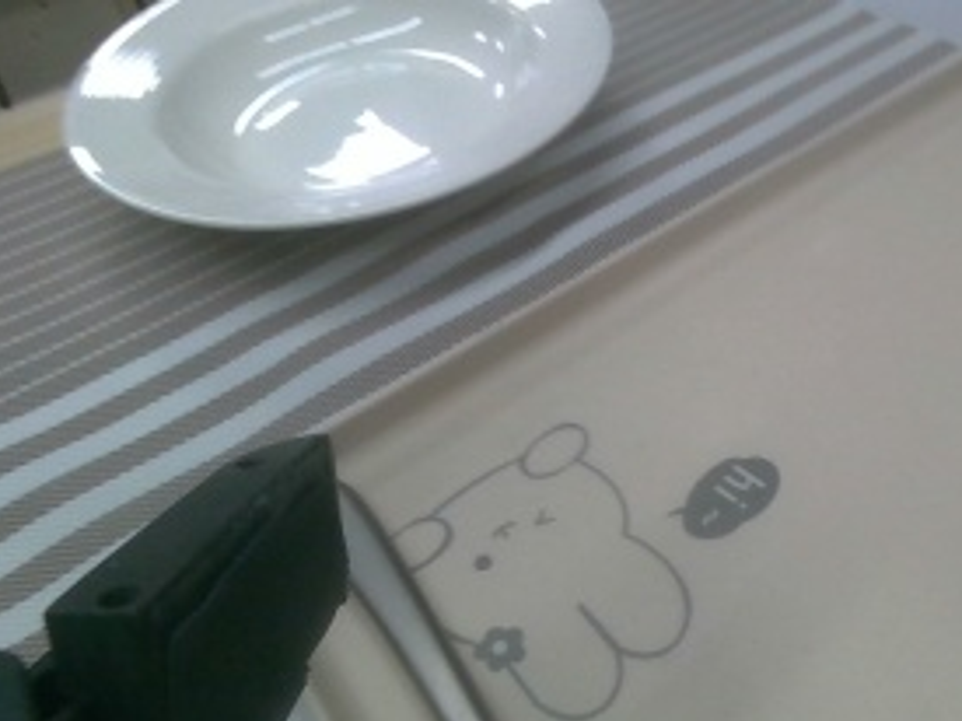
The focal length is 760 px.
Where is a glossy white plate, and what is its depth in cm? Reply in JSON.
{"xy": [281, 113], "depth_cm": 32.1}
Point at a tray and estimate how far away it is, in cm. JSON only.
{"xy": [694, 481], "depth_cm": 20.9}
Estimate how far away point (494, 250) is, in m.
0.271
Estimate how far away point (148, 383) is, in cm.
24.1
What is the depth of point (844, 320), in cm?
24.3
